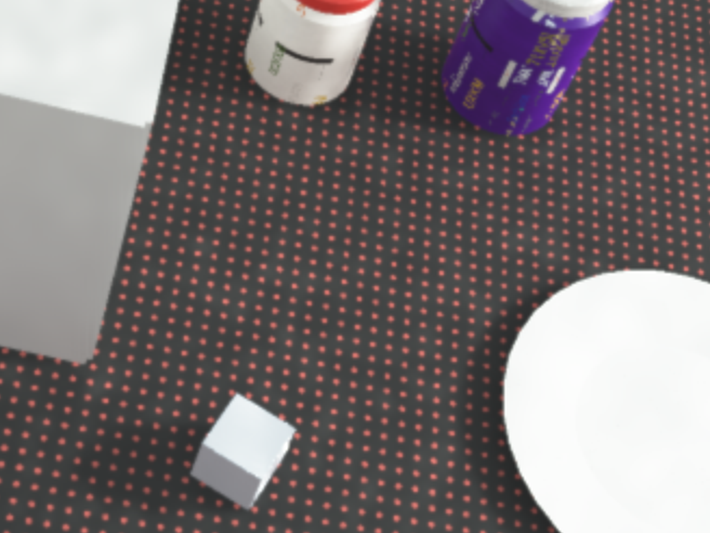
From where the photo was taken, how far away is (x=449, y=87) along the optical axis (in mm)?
1269

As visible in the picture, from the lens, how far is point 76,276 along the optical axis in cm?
101.2

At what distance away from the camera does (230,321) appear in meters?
1.13

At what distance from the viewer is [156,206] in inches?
45.97

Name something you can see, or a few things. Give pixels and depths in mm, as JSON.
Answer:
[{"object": "cube", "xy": [241, 451], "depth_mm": 1038}, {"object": "jar", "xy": [314, 14], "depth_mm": 1167}, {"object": "plate", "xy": [682, 438], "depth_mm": 1166}]

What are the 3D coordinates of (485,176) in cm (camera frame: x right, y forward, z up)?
(9.1, 125.1, 6.3)

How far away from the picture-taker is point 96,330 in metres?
1.06

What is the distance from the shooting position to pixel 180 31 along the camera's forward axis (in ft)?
4.12

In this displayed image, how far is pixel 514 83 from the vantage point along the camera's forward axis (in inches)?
48.13

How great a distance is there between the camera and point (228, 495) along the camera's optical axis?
3.486 ft
